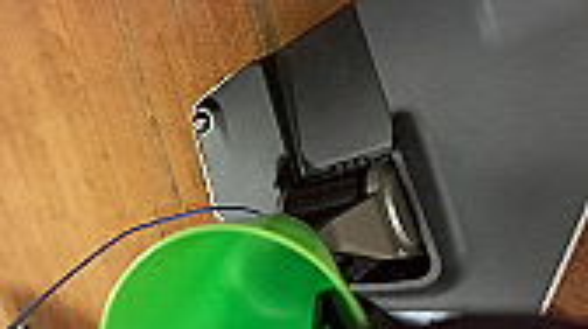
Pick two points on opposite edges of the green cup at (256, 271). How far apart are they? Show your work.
Real size ≈ 8.8 cm
Opposite edges: (127, 271), (337, 271)
Size in pixels = 337 - 127 = 210 px
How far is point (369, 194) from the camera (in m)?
0.361
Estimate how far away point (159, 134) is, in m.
1.196
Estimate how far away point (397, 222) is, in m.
0.358
